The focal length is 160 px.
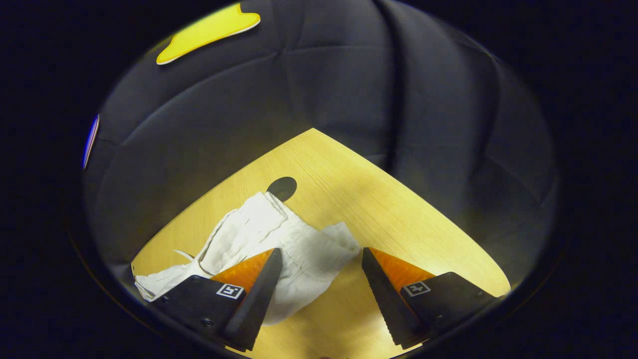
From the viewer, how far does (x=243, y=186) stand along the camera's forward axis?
0.290 meters

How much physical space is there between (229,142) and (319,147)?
18.4cm

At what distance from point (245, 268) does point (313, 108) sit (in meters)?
0.361

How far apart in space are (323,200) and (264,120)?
21.5cm

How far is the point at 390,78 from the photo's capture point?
240mm

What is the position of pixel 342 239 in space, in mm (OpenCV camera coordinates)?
(25, 71, 167)

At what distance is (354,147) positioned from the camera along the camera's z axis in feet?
1.344

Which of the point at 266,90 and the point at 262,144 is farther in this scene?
the point at 262,144

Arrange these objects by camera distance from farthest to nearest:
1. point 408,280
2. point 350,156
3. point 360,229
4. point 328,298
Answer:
1. point 350,156
2. point 360,229
3. point 328,298
4. point 408,280

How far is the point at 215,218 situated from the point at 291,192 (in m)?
0.161

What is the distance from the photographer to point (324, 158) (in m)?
0.289

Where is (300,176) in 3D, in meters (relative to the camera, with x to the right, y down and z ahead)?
(-0.033, -0.014, 0.271)

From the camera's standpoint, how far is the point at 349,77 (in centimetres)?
26.6

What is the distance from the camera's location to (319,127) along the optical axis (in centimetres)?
38.7

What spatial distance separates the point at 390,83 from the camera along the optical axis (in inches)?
9.88

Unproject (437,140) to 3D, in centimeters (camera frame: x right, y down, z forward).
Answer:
(25.3, -10.4, 26.4)

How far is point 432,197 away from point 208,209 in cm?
52.9

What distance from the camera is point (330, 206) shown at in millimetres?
210

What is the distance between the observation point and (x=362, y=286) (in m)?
0.122

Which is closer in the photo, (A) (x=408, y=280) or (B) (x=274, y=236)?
(A) (x=408, y=280)

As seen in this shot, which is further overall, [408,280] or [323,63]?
[323,63]

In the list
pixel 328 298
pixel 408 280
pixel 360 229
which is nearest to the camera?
pixel 408 280

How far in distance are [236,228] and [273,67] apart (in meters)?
0.311
